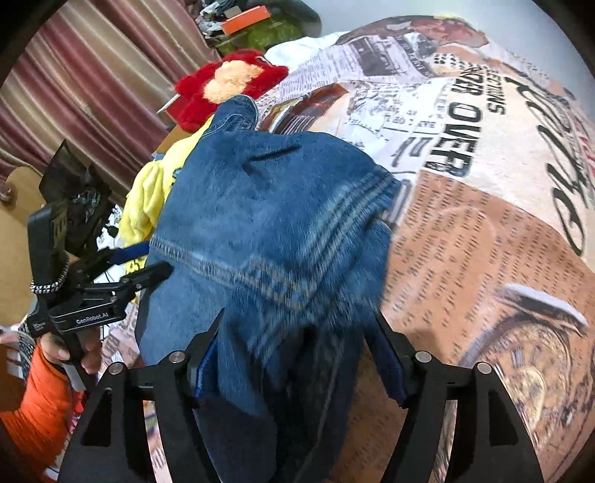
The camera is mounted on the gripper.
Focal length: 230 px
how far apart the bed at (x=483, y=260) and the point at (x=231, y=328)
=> 16.4 centimeters.
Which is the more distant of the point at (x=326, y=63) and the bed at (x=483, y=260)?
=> The point at (x=326, y=63).
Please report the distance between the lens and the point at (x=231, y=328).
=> 9.3 centimeters.
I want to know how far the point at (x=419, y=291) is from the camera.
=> 14.0 centimeters.
